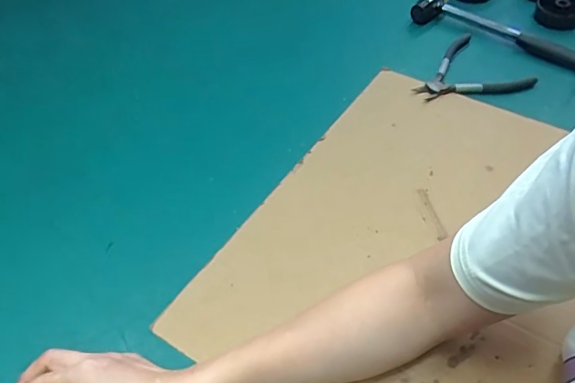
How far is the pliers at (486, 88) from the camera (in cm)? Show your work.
Edges: (416, 88), (532, 87)
Actual size parallel to the image plane ≈ 14.9 cm
Apparent size = √((532 - 416)² + (88 - 87)²) = 116 px
Focal length ≈ 470 px
Distance from the camera = focal length × actual size / apparent size = 470 × 14.9 / 116 = 60.4 cm
